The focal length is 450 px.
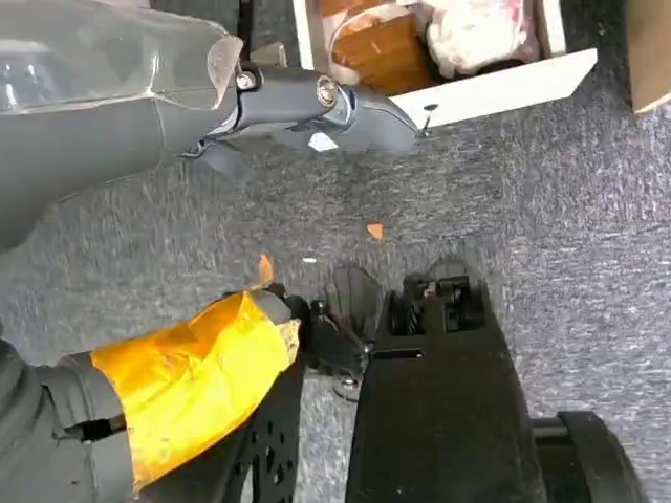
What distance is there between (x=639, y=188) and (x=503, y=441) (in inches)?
24.39

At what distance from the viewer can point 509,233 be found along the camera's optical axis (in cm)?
74.9

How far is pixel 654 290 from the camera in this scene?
70.4 centimetres

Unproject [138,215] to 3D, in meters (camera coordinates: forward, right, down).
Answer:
(0.938, -0.423, -0.078)

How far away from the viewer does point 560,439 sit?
9.65 inches

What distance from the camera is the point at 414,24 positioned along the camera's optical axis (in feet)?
2.414

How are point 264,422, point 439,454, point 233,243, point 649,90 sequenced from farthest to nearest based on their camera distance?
point 233,243
point 649,90
point 264,422
point 439,454

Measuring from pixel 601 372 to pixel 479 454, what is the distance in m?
0.610

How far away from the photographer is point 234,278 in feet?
2.904

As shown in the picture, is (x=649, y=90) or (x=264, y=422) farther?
(x=649, y=90)

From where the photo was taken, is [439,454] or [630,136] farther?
[630,136]

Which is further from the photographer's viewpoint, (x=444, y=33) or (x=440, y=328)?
(x=444, y=33)

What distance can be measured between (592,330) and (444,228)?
27.9 centimetres

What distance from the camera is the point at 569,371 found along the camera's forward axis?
74.2 centimetres

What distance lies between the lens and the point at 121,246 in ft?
3.132

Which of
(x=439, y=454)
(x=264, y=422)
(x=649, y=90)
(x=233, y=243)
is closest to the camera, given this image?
(x=439, y=454)

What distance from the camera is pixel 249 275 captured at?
87.6cm

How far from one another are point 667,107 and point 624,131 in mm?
62

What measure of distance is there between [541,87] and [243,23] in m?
0.537

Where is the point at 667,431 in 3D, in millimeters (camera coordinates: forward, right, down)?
(715, 507, 276)

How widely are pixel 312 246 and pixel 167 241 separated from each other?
1.053 feet

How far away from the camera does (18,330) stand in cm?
105.3

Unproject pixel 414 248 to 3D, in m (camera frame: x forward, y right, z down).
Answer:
(0.791, 0.135, -0.005)
